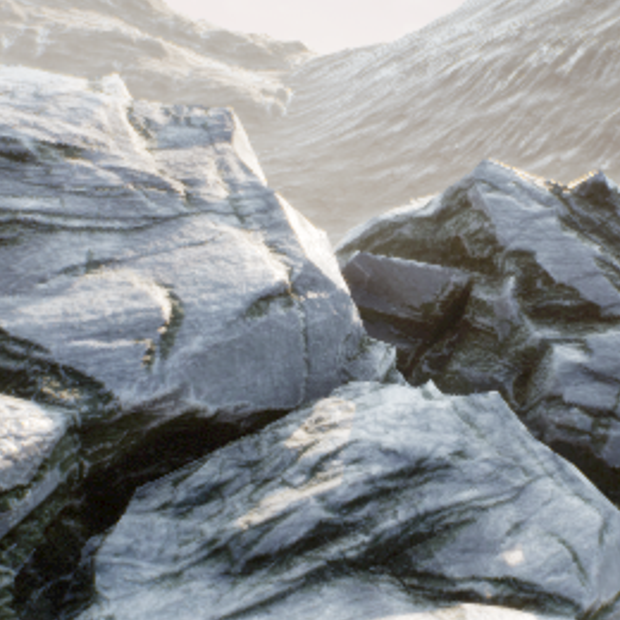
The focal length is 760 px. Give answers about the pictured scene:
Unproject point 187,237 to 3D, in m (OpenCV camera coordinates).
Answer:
(-1.99, -1.24, 13.35)

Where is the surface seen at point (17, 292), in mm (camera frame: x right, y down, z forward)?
(-4094, -259, 11625)

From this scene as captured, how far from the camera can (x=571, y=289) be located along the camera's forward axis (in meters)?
14.8

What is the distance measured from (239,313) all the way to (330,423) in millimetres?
2100

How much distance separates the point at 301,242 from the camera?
13654 millimetres

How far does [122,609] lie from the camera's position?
29.2 feet

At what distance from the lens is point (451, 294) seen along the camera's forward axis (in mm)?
16300

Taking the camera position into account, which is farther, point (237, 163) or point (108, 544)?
point (237, 163)

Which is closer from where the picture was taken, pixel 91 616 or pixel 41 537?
pixel 91 616

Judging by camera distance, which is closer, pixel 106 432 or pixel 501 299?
pixel 106 432

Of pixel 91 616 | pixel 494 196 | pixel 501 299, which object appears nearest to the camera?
pixel 91 616

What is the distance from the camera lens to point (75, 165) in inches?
558

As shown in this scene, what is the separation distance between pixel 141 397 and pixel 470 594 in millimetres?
4698

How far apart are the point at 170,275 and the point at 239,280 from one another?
41.7 inches

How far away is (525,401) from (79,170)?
910 cm

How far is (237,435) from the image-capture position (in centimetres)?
1138

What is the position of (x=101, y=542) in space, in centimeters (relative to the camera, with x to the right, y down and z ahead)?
(-256, 294, 1011)

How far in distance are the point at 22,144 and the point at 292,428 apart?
278 inches

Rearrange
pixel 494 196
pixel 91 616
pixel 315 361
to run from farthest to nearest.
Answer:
1. pixel 494 196
2. pixel 315 361
3. pixel 91 616

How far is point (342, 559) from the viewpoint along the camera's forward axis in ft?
29.9

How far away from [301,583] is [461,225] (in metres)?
10.8

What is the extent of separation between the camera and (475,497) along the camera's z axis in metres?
9.93

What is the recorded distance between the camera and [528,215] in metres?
16.4
